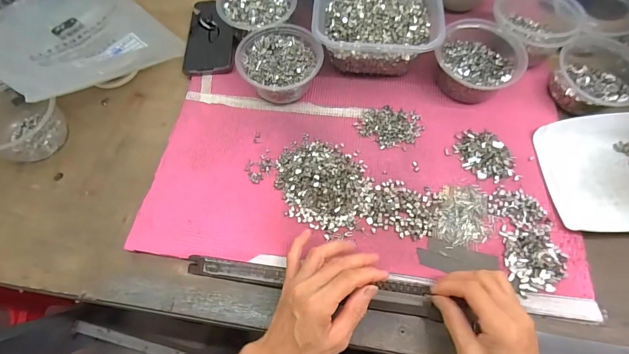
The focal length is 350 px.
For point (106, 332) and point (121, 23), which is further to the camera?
point (106, 332)

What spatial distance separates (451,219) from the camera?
41.1 cm

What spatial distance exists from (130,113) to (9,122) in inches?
5.88

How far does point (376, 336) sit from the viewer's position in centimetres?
36.9

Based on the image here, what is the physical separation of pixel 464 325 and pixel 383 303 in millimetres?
83

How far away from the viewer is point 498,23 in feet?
1.62

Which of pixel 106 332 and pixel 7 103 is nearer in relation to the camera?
pixel 7 103

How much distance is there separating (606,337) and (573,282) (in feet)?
0.20

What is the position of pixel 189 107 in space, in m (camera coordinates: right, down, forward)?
(-0.179, -0.100, 0.496)

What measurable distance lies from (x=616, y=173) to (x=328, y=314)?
0.41 m

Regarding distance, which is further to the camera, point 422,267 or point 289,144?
point 289,144

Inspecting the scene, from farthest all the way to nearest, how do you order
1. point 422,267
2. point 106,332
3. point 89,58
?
point 106,332 → point 89,58 → point 422,267

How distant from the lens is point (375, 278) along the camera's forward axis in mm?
334

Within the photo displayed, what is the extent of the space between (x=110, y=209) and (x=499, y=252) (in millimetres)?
470

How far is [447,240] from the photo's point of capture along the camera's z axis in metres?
0.40

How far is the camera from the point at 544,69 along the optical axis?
1.666ft

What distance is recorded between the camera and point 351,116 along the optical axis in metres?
0.49

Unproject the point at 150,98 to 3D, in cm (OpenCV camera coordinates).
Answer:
(-24.6, -11.8, 51.8)

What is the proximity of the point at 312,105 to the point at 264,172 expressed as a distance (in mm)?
124

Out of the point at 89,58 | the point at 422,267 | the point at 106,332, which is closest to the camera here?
the point at 422,267

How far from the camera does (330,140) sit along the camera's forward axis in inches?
18.36

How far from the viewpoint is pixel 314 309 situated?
30.8 centimetres

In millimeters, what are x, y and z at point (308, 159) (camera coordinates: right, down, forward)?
(-7, -21, 432)
